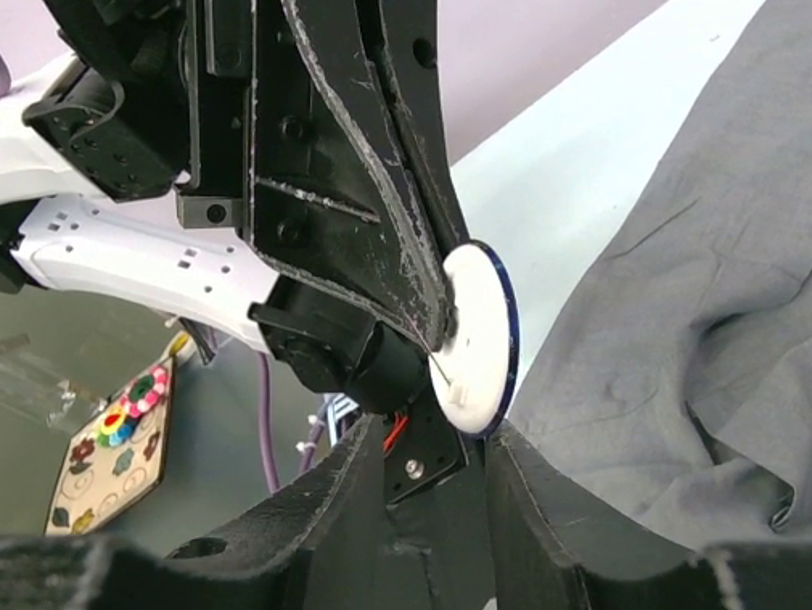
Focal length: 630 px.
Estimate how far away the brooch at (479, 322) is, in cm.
14.3
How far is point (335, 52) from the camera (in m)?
0.158
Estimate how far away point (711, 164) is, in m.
0.458
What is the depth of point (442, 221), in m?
0.154
